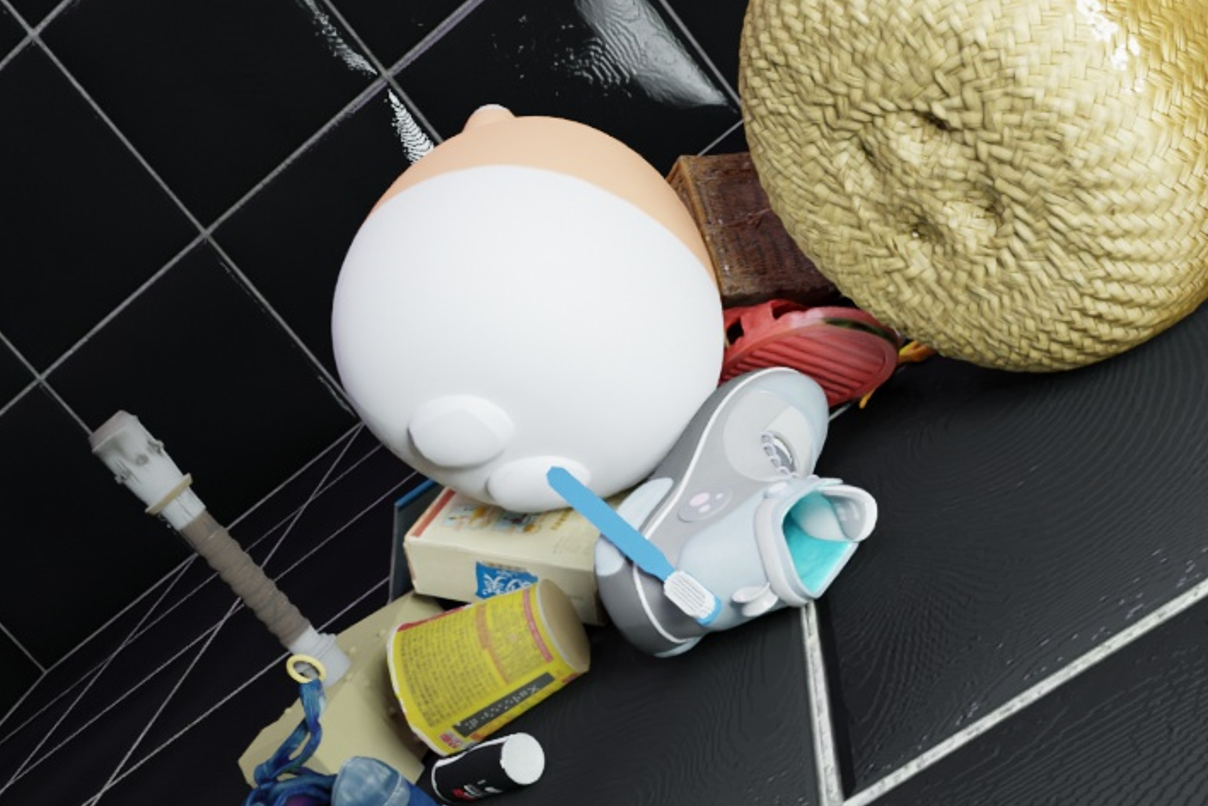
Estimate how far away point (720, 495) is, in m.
0.900
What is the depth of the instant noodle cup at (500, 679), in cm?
105.3
